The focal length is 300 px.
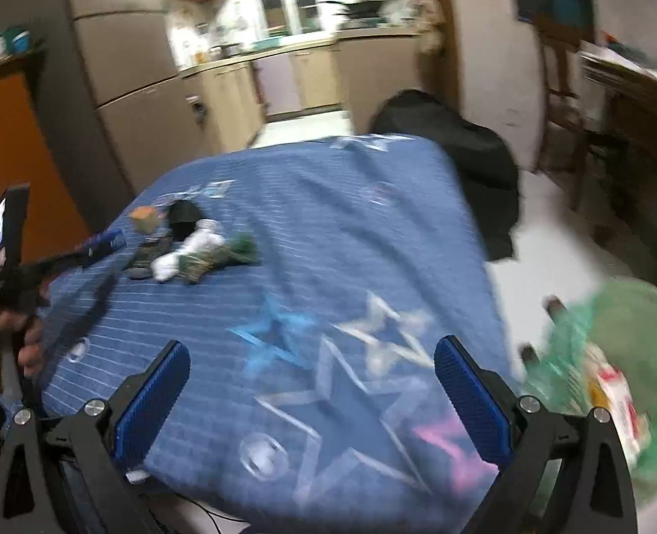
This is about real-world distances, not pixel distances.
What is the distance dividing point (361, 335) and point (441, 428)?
0.294 ft

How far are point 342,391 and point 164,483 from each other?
0.464 feet

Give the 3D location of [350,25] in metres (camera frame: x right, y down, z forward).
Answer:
(0.179, -1.671, 1.587)

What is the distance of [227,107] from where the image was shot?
183.3cm

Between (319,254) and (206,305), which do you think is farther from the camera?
(319,254)

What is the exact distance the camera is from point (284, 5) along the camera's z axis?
7.990ft

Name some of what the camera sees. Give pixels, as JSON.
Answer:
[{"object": "green bin", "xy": [623, 378]}]

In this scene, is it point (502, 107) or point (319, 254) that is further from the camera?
point (502, 107)

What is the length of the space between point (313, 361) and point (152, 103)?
118.9 cm

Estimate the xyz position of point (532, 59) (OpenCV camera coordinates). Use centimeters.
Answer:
(109.2, -106.3, 100.3)

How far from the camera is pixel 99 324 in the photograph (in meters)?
0.257

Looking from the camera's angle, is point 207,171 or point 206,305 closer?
point 206,305

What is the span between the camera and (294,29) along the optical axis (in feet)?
8.689

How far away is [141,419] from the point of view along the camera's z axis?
0.210ft

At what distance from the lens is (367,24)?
156.0 centimetres

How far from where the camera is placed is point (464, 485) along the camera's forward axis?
122mm

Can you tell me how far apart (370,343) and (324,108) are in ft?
10.377

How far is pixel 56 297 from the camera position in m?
0.306
